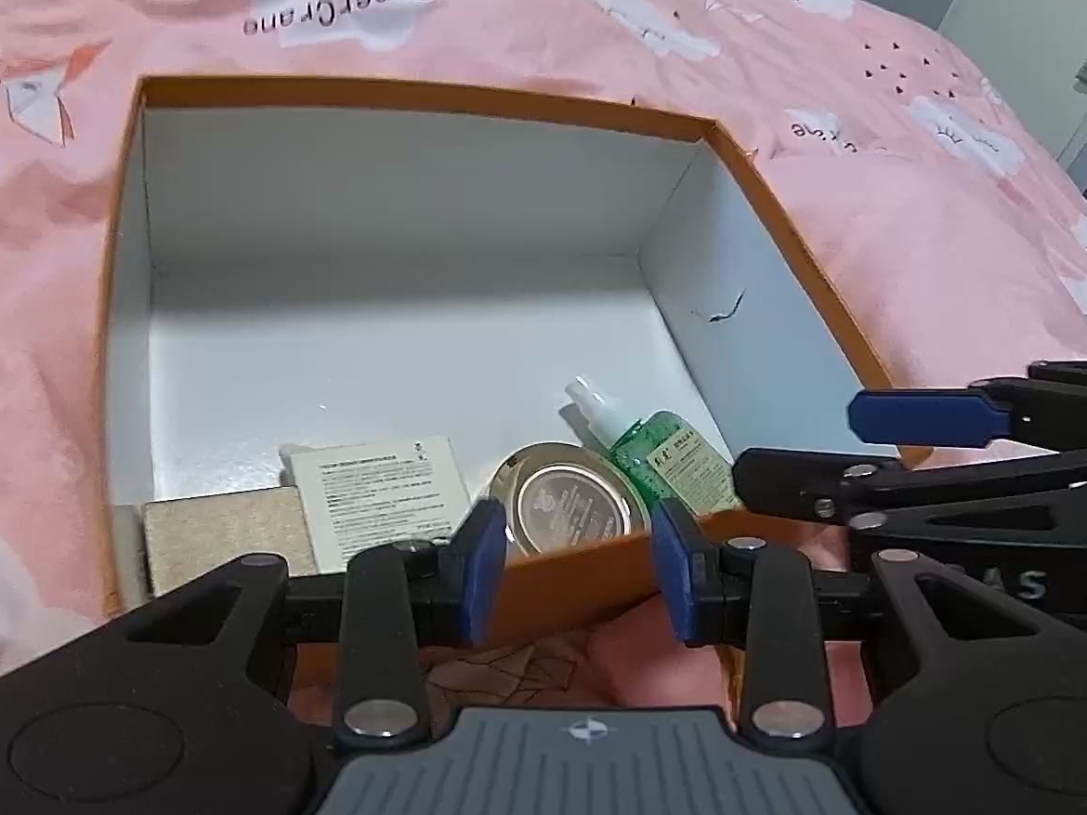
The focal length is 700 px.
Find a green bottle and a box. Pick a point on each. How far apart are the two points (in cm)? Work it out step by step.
Green bottle: pixel (663, 453), depth: about 31.6 cm
Box: pixel (343, 261), depth: about 34.5 cm
Difference in the image plane: about 18.8 cm
Depth difference = 34.5 - 31.6 = 2.9 cm
Total distance = sqrt(difference in the image plane^2 + depth difference^2) = sqrt(18.8^2 + 2.9^2) = 19.0 cm
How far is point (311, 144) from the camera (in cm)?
27.9
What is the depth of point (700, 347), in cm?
38.8
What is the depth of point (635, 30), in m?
0.726
